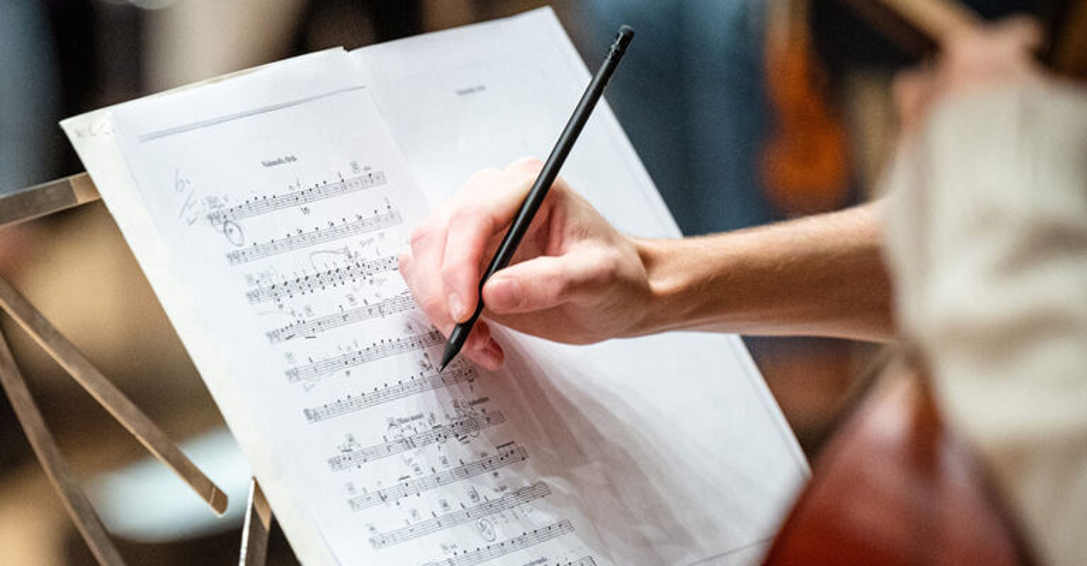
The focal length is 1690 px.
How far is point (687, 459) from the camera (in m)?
0.751
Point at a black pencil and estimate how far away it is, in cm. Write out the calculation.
Pixel: (542, 184)
Endpoints: (440, 368), (630, 29)
Size in the image = √((630 - 440)² + (368 - 29)²) = 389 px
True size ≈ 16.5 cm
Depth = focal length · true size / size in the image = 1690 · 16.5 / 389 = 71.7 cm
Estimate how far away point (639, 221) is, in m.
0.812
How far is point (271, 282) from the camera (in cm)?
70.9
